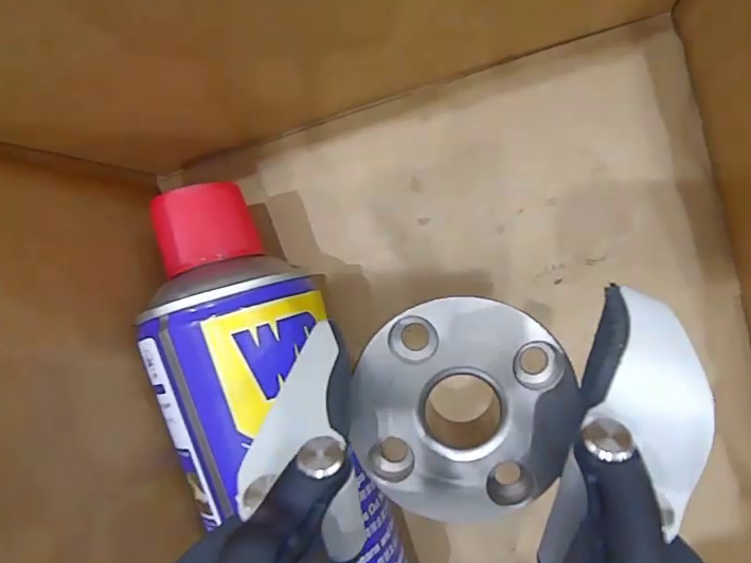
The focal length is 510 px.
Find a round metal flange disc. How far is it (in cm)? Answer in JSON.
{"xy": [483, 470], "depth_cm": 11.7}
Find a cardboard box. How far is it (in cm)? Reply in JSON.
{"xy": [59, 4], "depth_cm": 9.4}
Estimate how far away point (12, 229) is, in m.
0.139
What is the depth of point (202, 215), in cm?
16.5
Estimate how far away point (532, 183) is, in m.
0.195
